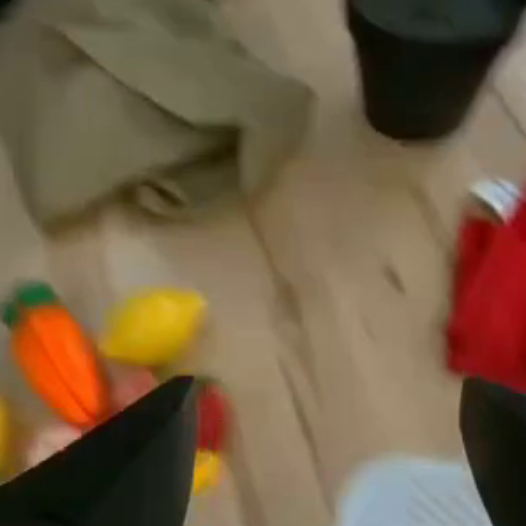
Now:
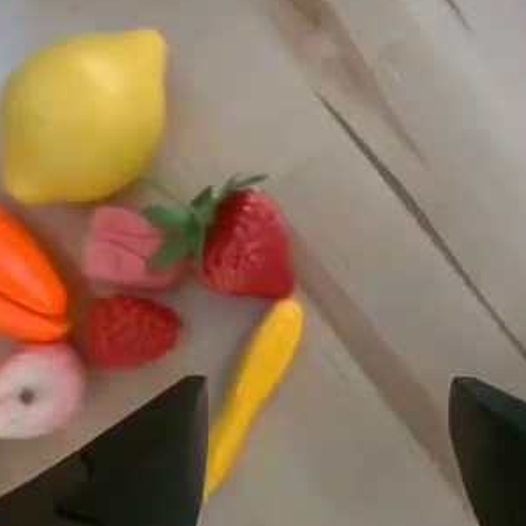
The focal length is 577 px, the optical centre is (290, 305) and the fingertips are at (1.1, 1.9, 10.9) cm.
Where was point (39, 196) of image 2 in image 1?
[115, 355]
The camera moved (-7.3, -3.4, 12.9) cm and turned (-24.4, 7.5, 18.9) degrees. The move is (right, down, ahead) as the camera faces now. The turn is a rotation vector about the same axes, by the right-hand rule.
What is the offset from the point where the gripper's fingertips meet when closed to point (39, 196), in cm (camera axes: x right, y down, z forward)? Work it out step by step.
Match in image 1: (115, 355)
Lens distortion: small
With the camera's turn undone = (115, 355) rotated by (24.4, -7.5, -18.9) degrees = (7, 176)
Shift in x = 7 − 39 = -32 px
Pixels from centre = 7 − 290 = -283 px
Depth = (focal length × move right − pixels from centre × move ahead) ÷ shift = (577 × (-7.3) − (-283) × 12.9) ÷ (-32) = (-4212.1 − (-3650.7)) ÷ (-32) = -561.4 ÷ (-32) = 17.5 cm
Right of the camera = (x − centre x) × depth ÷ focal length = (39 − 290) × 17.5 ÷ 577 = -7.6 cm
Down from the camera = (y − centre y) × depth ÷ focal length = (196 − 305) × 17.5 ÷ 577 = -3.3 cm
Offset = (right, down, depth) − fingertips = (-7.6, -3.3, 17.5) − (1.1, 1.9, 10.9) = (-8.7, -5.2, 6.6) cm
Between the fingers? no
